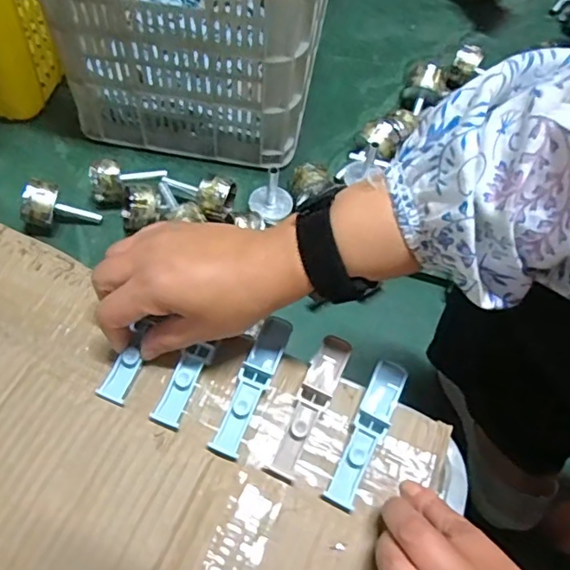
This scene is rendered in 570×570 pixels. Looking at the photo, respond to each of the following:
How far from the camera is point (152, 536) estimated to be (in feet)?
0.975

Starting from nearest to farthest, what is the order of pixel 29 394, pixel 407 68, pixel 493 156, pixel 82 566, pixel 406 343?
1. pixel 493 156
2. pixel 82 566
3. pixel 29 394
4. pixel 406 343
5. pixel 407 68

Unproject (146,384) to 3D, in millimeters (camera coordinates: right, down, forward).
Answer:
(-94, 67, 347)

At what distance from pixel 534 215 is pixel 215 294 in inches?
6.56

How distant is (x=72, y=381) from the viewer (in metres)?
0.340

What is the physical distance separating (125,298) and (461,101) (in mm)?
209

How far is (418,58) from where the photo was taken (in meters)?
1.003

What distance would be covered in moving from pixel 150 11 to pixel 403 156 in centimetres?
50.3

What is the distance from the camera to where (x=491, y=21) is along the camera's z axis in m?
1.072

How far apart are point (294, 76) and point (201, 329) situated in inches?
19.67

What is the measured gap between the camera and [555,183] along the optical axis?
247 millimetres

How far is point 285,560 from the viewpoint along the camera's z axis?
0.300m

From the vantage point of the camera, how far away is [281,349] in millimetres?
363

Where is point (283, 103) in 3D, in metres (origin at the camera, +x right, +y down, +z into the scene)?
(-0.004, -0.251, 0.733)

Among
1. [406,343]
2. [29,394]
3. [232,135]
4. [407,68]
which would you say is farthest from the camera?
[407,68]

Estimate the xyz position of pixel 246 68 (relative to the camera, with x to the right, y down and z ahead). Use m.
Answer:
(-0.051, -0.279, 0.683)

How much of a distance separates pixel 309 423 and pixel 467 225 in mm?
156

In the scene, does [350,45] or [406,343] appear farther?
[350,45]

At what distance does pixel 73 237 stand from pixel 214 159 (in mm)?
247

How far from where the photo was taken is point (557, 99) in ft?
0.798

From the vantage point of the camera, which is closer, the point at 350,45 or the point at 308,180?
the point at 308,180

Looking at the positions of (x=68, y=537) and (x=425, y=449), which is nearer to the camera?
(x=68, y=537)

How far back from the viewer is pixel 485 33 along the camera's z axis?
1055 mm
